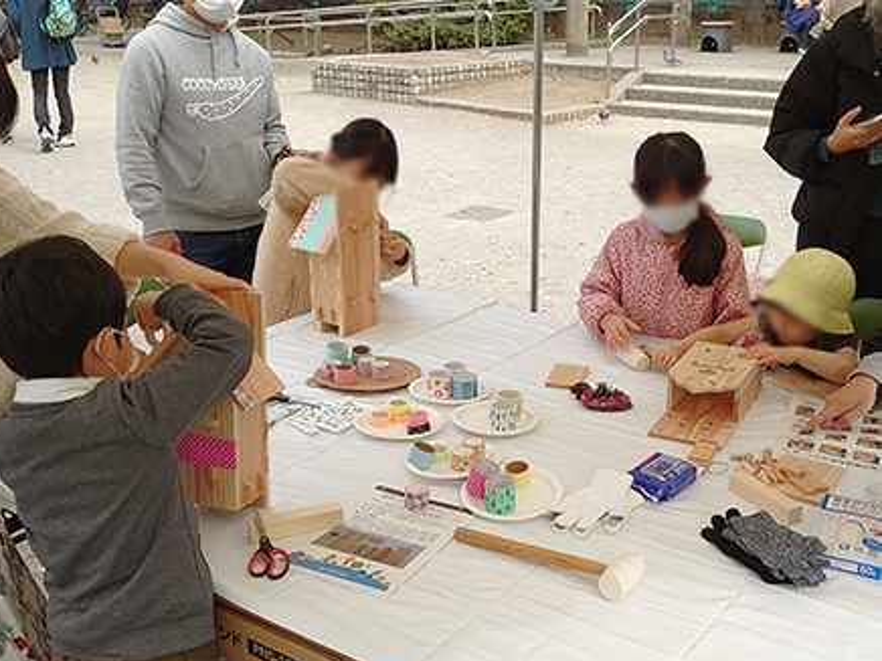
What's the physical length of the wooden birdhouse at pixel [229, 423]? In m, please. roughly 0.4 meters
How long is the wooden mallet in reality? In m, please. roughly 0.3 meters
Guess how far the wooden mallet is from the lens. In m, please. roughly 2.2 meters
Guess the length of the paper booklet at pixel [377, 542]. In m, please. roughly 0.3 meters
